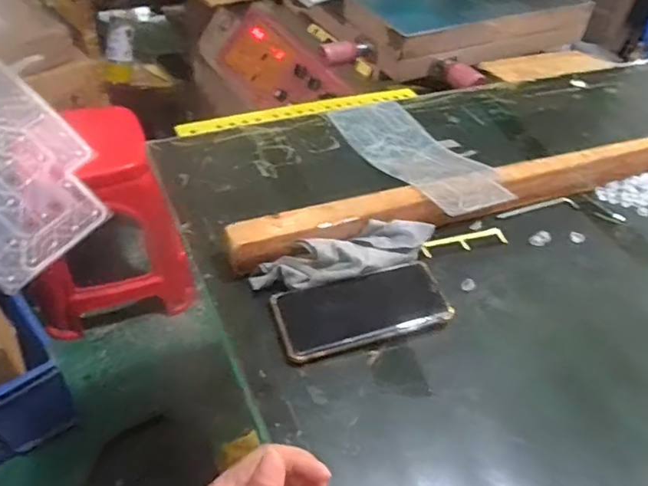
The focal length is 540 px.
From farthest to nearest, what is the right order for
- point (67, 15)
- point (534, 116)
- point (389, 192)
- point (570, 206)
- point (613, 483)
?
point (67, 15), point (534, 116), point (570, 206), point (389, 192), point (613, 483)

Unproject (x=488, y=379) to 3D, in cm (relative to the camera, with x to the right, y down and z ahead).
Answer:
(15.2, 12.6, 49.7)

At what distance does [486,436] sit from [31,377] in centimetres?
91.5

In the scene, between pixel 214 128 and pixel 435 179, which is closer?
pixel 435 179

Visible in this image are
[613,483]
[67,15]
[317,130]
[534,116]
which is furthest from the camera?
[67,15]

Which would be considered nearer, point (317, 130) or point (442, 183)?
point (442, 183)

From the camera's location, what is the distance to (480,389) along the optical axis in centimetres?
48.9

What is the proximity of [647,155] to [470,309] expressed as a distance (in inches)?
15.01

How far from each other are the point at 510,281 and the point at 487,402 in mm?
146

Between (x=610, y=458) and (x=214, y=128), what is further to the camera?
(x=214, y=128)

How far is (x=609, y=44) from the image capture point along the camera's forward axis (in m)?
1.246

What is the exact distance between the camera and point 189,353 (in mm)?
1348

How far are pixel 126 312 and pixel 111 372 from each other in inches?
6.56

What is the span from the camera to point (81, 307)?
137.7cm

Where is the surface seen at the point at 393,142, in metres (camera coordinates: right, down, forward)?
(0.093, -0.134, 0.725)

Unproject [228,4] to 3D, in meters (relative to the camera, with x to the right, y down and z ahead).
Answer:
(-0.236, -0.594, 1.370)

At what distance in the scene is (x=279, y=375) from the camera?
47.2 cm

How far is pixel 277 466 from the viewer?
12.43 inches

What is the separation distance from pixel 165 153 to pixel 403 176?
0.291m

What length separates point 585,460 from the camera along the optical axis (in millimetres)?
449

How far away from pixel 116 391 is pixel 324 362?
36.68 inches

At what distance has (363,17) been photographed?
0.969 metres

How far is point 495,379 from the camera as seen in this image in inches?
19.62
